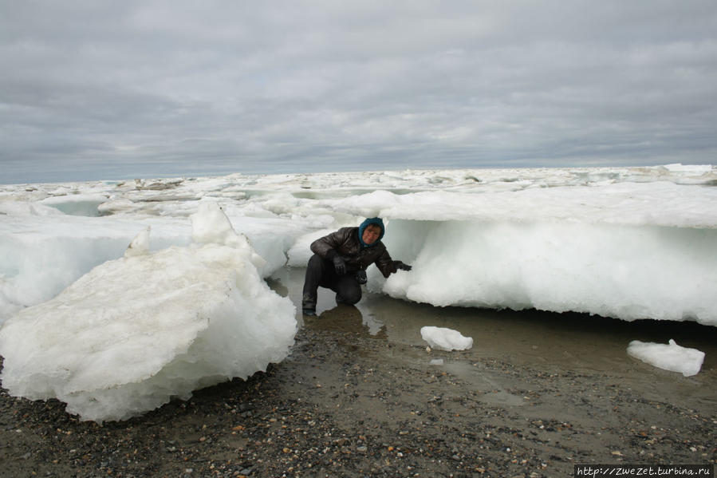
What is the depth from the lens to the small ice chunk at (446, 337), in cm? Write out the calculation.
Edge pixels: (420, 333), (473, 343)
True size parallel to the image plane ≈ 35.4 cm
Size in the image = √((473 − 420)² + (343 − 333)²) = 54 px
Focal length ≈ 440 px
Distance from the camera = focal length × true size / size in the image = 440 × 35.4 / 54 = 288.4 cm
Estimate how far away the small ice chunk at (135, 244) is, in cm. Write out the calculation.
Edge pixels: (150, 225), (125, 257)
True size parallel to the image plane ≈ 26.1 cm
Size in the image = √((150 − 125)² + (257 − 225)²) = 41 px
Distance from the camera = focal length × true size / size in the image = 440 × 26.1 / 41 = 280.1 cm
